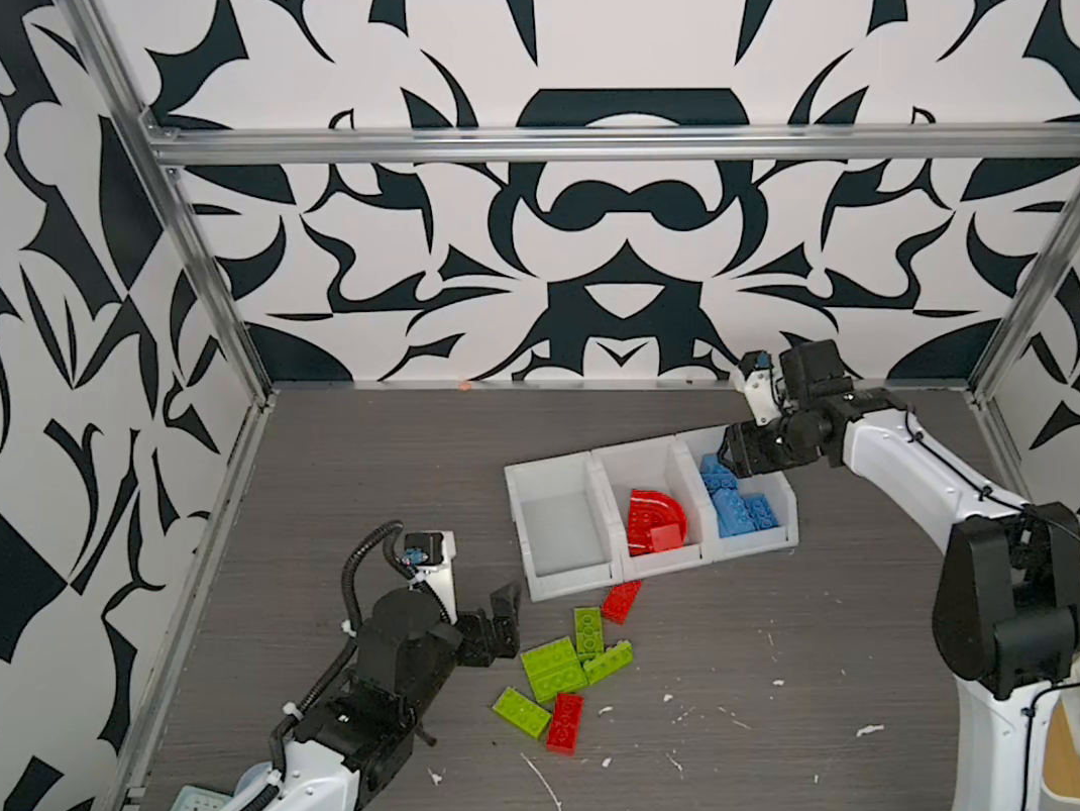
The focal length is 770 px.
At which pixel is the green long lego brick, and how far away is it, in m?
(588, 620), 0.948 m
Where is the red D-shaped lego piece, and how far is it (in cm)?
(654, 521), 103.8 cm
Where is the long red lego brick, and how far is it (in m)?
(618, 605), 0.978 m
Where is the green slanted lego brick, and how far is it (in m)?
(617, 660), 0.929 m
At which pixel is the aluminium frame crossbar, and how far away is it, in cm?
(142, 145), 93.7 cm
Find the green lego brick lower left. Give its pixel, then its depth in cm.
(519, 709), 88.3 cm
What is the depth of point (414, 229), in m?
1.065
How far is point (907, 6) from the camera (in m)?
0.852
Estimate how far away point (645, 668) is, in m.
0.934
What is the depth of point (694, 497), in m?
1.015
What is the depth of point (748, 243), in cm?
109.1
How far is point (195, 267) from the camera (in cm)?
108.2
